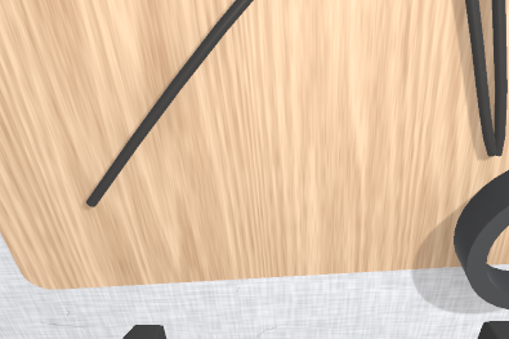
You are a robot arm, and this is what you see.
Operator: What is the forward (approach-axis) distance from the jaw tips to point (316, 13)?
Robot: 13.1 cm
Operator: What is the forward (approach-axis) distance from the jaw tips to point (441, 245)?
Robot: 12.9 cm
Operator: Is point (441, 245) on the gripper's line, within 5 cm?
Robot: no
